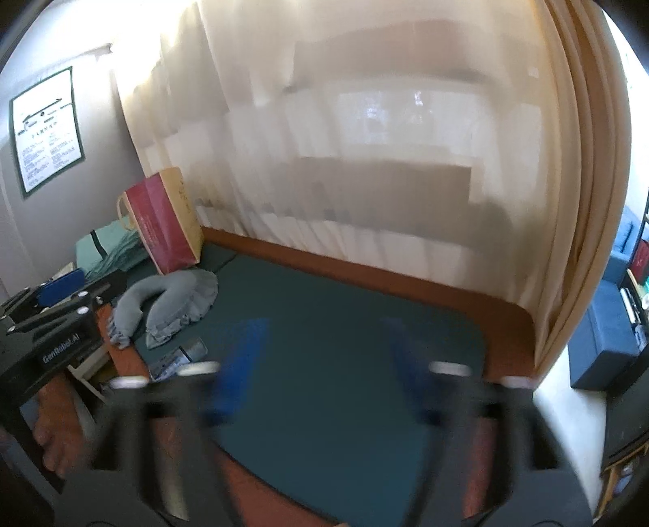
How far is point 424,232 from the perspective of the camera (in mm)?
560

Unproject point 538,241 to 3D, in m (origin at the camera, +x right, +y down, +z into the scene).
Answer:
(0.466, -0.046, 0.392)

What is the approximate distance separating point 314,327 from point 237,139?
59.6cm

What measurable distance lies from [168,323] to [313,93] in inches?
27.00

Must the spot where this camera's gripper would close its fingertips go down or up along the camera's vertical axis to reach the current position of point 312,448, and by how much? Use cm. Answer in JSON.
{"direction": "down", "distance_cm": 26.5}

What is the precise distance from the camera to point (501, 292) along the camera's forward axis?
523 mm

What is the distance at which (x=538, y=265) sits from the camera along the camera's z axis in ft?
1.351

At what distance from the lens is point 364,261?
0.720 meters

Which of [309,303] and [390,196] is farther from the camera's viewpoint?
[309,303]

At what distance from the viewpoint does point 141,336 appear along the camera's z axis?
1.834 ft

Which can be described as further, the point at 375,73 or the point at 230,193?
the point at 230,193

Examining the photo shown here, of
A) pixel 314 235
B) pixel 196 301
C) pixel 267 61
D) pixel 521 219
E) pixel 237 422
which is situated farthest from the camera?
pixel 314 235

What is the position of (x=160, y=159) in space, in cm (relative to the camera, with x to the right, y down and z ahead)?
(-83.4, -53.1, 100.7)

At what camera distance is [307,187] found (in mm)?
661

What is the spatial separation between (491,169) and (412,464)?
54.2cm

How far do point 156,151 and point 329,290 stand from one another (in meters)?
1.138

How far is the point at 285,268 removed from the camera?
2.463ft

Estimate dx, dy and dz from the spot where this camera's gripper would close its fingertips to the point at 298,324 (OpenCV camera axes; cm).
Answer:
(-5.8, 10.5, 43.0)

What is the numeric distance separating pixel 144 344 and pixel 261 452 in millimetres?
452

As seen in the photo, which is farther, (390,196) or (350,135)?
(390,196)

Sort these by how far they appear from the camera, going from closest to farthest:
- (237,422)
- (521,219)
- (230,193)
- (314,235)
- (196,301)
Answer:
(237,422), (521,219), (196,301), (314,235), (230,193)

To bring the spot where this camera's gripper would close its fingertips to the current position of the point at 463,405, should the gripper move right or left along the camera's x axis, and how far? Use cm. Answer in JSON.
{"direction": "right", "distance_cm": 4.2}

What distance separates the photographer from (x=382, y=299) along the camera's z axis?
1.939ft

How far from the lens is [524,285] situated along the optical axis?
1.535 ft

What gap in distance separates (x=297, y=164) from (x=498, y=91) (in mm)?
519

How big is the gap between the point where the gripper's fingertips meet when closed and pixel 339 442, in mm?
324

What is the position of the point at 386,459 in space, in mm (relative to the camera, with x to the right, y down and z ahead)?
(98, 306, 290)
